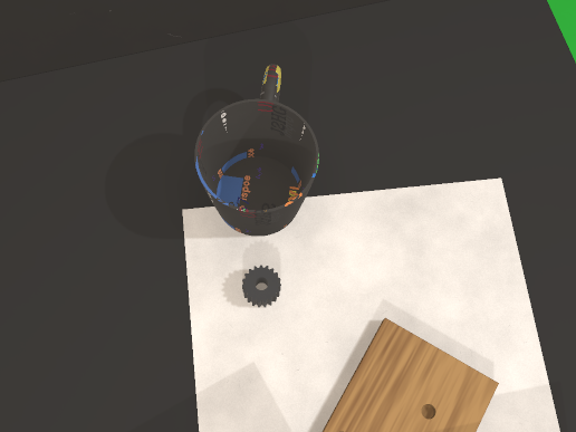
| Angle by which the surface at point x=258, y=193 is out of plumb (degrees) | 90 |
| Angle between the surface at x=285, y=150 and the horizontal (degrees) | 83 |
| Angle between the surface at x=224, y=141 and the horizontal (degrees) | 84 |
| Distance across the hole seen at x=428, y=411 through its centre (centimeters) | 0.9 |
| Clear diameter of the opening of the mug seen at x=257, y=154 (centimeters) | 7.2 |
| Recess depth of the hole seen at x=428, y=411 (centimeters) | 0.6 |
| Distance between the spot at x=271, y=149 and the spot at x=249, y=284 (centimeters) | 9.7 |
